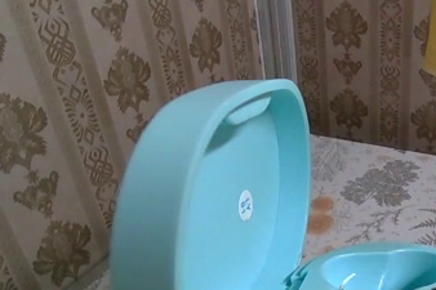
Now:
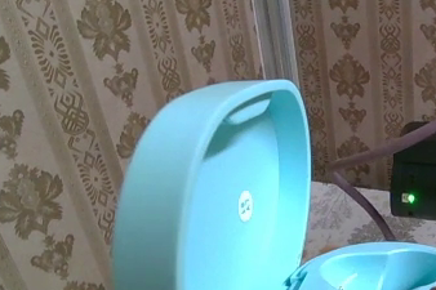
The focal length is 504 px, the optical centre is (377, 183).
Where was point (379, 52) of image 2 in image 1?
[379, 1]
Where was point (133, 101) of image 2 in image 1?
[122, 35]
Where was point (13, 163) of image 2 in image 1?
out of view
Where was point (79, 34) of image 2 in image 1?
out of view
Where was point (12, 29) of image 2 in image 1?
out of view
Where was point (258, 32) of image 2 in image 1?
out of view
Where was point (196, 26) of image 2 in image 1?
out of view
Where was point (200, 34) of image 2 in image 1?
out of view
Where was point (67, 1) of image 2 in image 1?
out of view
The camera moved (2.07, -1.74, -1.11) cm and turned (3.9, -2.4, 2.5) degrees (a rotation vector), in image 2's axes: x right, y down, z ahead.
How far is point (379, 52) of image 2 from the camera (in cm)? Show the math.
Same point in image 1: (379, 1)
Lens distortion: small
Corrected for the turn = (379, 1) rotated by (-3.9, 2.4, -2.5) degrees = (393, 38)
Shift in x = 393 - 379 = 14 px
Pixels from centre = 393 - 377 = 16 px
Depth = (focal length * move right - pixels from centre * move ahead) / shift = (504 * 2.07 - 16 * (-1.11)) / 14 = (1043.28 - (-17.76)) / 14 = 1061.04 / 14 = 75.8 cm
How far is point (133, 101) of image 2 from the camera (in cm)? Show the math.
Same point in image 1: (122, 35)
Lens distortion: small
Corrected for the turn = (122, 35) rotated by (-3.9, 2.4, -2.5) degrees = (147, 84)
Shift in y = 84 - 101 = -17 px
Pixels from centre = 84 - 183 = -99 px
Depth = (focal length * move down - pixels from centre * move ahead) / shift = (504 * (-1.74) - (-99) * (-1.11)) / (-17) = (-876.96 - 109.89) / (-17) = -986.85 / (-17) = 58.1 cm
